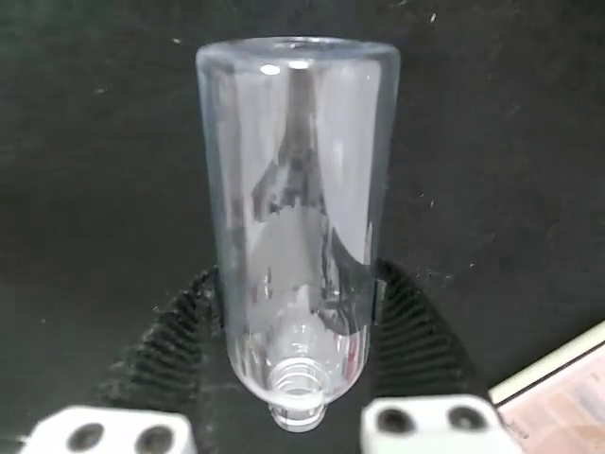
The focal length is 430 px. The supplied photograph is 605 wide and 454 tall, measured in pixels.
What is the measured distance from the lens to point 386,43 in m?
0.120

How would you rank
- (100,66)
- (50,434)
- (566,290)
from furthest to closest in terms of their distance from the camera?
1. (566,290)
2. (100,66)
3. (50,434)

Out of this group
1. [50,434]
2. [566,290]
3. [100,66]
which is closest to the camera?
[50,434]

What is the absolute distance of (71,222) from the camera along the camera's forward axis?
137 mm

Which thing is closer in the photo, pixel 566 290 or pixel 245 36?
pixel 245 36

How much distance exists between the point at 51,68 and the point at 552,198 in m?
0.161

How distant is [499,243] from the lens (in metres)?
0.156

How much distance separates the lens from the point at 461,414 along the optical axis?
7.6 cm

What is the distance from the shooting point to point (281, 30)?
0.117 meters

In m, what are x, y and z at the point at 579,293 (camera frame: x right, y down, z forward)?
(0.111, 0.028, 0.169)

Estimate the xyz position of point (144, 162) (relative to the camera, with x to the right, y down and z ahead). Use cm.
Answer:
(-4.6, -1.8, 13.0)

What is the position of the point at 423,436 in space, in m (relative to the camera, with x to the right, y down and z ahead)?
(0.021, 0.036, 0.072)

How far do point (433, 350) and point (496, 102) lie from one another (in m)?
0.080

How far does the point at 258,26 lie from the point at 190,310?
77 mm

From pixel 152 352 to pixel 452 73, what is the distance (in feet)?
0.361

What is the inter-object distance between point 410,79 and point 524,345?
123 millimetres

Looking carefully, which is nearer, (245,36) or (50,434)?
(50,434)

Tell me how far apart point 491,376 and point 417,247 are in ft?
0.254

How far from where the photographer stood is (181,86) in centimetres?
12.1

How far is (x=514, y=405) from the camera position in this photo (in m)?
0.173

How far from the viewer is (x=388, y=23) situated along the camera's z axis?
118 millimetres

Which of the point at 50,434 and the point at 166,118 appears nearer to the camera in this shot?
the point at 50,434

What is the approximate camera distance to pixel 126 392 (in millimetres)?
83
